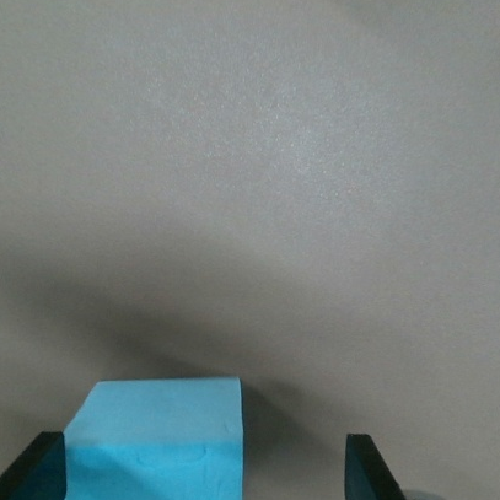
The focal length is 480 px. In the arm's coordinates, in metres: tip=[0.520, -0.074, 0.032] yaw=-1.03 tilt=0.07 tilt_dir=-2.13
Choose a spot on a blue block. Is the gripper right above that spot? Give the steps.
Blue block: at (155, 458)
Where the gripper would land: (207, 444)
Gap right in the picture ≈ -0.014 m
Gap up in the picture ≈ 0.007 m, ignoring height (the point only appears below the landing spot because of the viewpoint)
Picture right, in the arm's axes = (cos(yaw), sin(yaw)) = (cos(-1.03), sin(-1.03)) = (0.515, -0.857)
Picture up, in the arm's axes = (-sin(yaw), cos(yaw)) = (0.857, 0.515)
Move = gap right × picture right + gap up × picture up = -0.014 × (0.515, -0.857) + 0.007 × (0.857, 0.515) = (-0.001, 0.016) m
Target = tip + move = (0.520, -0.074) + (-0.001, 0.016) = (0.519, -0.058) m
Length of the move = √((-0.001)² + 0.016²) = 0.016 m
Lined up (within 0.02 m)? 0.016 < 0.02, so yes
